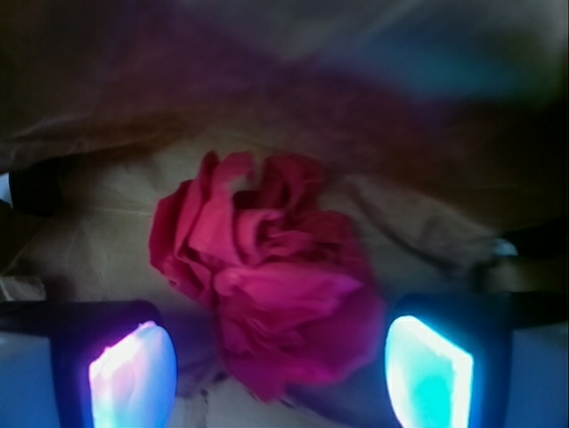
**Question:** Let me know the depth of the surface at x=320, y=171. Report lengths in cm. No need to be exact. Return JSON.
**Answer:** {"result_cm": 9}

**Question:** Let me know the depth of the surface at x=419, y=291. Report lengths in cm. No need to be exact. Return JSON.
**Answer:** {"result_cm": 9}

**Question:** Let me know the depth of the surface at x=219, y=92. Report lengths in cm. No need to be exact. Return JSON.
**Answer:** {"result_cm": 7}

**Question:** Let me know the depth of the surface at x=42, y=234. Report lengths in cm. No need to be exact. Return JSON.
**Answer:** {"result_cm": 10}

